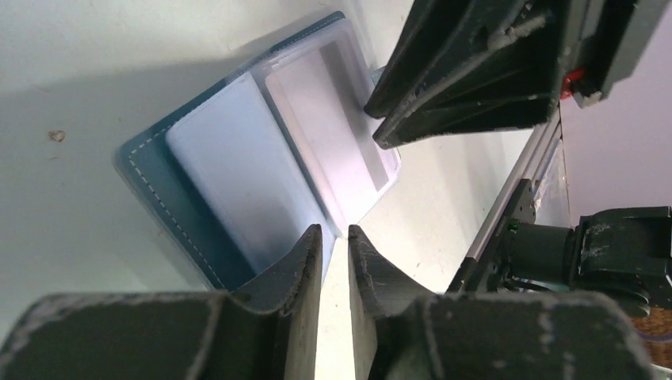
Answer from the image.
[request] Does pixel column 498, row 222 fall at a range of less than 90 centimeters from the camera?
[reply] yes
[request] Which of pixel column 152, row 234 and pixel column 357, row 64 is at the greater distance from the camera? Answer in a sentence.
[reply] Pixel column 357, row 64 is the more distant one.
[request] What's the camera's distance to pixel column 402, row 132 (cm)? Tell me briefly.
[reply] Approximately 16.8 centimeters.
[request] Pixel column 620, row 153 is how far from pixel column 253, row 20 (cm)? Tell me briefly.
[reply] approx 63.9 centimeters
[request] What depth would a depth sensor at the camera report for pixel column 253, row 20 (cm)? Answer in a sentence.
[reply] It's roughly 15.6 centimeters from the lens.
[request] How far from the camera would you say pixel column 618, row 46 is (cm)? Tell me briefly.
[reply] Roughly 11.4 centimeters.
